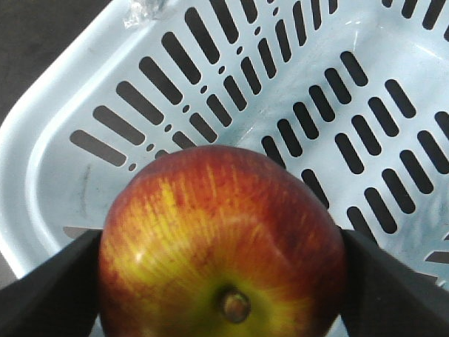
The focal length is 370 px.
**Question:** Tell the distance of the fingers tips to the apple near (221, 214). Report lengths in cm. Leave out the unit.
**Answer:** 3.7

